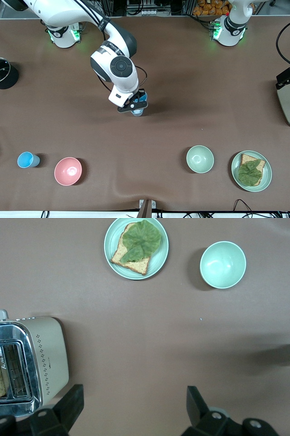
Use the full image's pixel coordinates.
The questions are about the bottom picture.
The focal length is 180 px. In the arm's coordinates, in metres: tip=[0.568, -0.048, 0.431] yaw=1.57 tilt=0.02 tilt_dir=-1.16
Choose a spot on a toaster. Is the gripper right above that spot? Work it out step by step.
Toaster: pixel (41, 358)
Going straight down, the gripper lands at: (145, 335)
Error right in the image ~ -0.272 m
Error up in the image ~ -0.038 m
Image right, in the arm's axes = (cos(yaw), sin(yaw)) = (cos(1.57), sin(1.57)) = (0.001, 1.000)
Image up, in the arm's axes = (-sin(yaw), cos(yaw)) = (-1.000, 0.001)
Move = error right * image right + error up * image up = -0.272 * (0.001, 1.000) + (-0.038) * (-1.000, 0.001) = (0.038, -0.272) m
New position = tip + move = (0.568, -0.048) + (0.038, -0.272) = (0.606, -0.320) m
Distance to move = sqrt(0.038**2 + (-0.272)**2) = 0.275 m
Lined up (within 0.02 m)? 0.275 >= 0.02, so no
